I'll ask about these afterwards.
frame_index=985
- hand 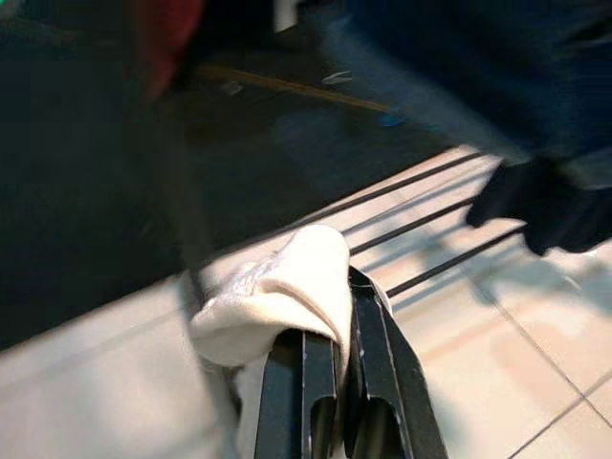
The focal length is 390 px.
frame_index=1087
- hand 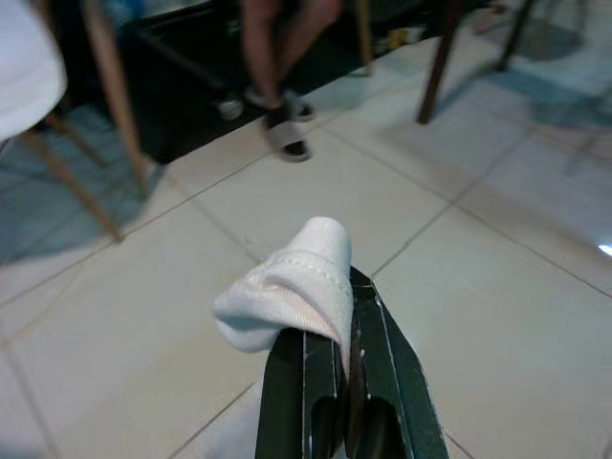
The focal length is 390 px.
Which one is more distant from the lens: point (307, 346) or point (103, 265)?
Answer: point (103, 265)
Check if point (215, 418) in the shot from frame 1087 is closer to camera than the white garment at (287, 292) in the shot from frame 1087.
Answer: No
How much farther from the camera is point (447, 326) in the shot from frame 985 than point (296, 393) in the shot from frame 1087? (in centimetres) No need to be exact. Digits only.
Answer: 78
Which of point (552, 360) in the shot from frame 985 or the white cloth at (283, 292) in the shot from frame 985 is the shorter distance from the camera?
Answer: white cloth at (283, 292) in the shot from frame 985
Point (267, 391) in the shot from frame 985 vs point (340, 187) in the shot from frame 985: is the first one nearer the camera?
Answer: Yes
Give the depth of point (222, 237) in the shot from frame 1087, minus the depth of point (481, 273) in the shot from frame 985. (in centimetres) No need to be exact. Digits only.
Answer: 14
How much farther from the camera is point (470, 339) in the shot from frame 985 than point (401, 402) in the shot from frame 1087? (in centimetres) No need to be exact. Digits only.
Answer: 77
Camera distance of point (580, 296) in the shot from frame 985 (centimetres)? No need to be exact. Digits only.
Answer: 89
